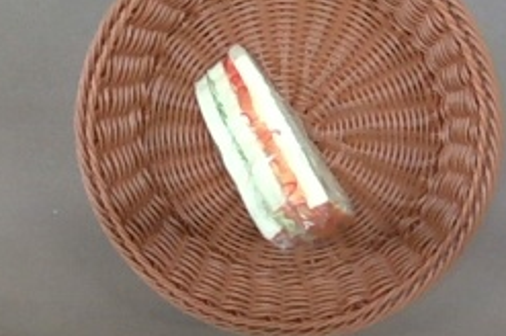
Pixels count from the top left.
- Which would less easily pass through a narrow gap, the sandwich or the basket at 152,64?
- The basket
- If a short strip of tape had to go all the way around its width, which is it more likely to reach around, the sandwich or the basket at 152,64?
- The sandwich
